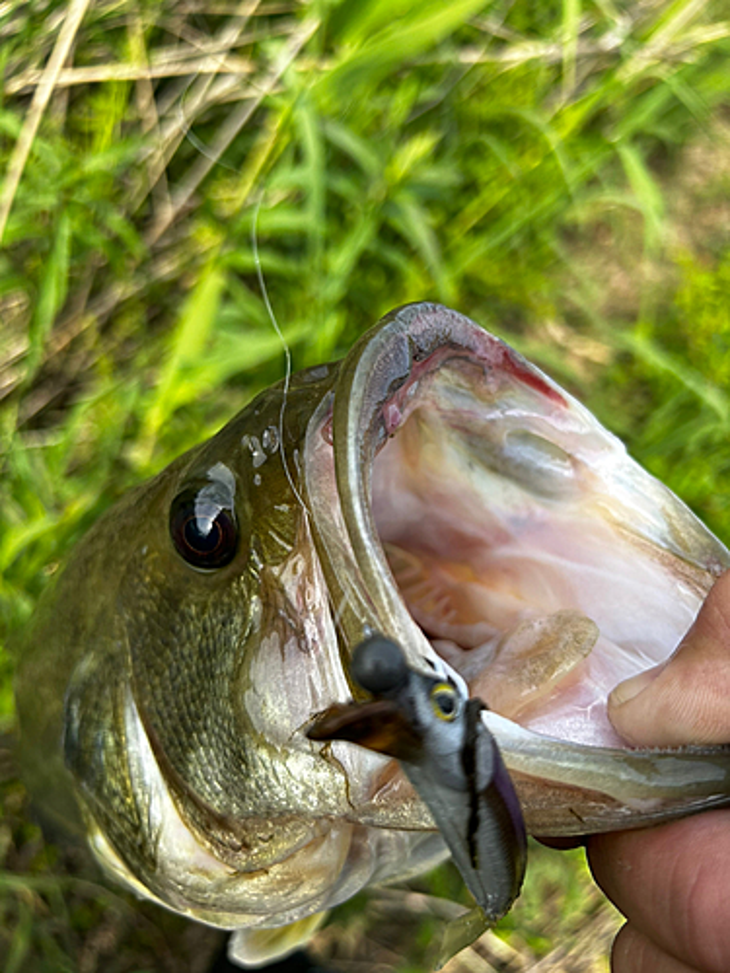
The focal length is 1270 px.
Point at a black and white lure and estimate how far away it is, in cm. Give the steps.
Location: (440, 763)
Endpoints: (363, 643), (518, 892)
Apparent span = √((518 - 363)² + (892 - 643)²) = 293 px
Physical span ≈ 5.0 cm
Distance = focal length × physical span / apparent span = 1270 × 5.0 / 293 = 21.7 cm
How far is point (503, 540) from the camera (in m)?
0.299
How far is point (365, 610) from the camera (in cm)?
24.0
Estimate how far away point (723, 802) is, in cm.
25.2
